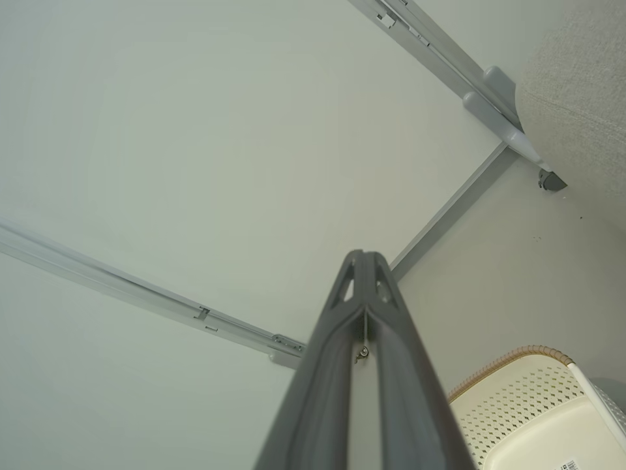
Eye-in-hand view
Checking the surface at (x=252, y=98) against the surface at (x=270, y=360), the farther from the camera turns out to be the surface at (x=270, y=360).
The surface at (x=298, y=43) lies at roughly 69.6 cm from the camera.
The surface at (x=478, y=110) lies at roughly 71.2 cm from the camera.
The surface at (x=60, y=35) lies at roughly 72.1 cm from the camera.
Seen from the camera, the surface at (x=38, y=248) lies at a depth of 90.6 cm.
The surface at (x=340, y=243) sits 95.1 cm from the camera.
